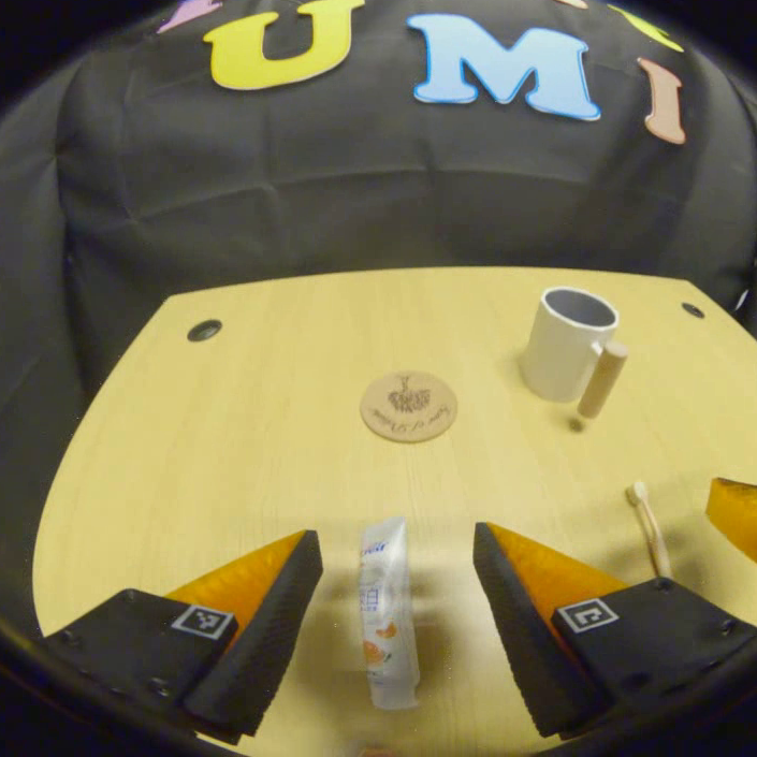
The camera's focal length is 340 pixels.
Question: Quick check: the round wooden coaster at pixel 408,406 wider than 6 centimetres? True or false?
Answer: true

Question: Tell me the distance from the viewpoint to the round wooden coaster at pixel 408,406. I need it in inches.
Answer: 13.1

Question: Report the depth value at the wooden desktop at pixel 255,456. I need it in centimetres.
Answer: 29.6

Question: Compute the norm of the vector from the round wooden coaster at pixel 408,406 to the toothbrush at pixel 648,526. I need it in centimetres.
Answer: 27.3

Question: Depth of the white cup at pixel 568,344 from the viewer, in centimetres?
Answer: 28.8

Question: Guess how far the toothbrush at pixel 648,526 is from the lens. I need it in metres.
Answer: 0.217

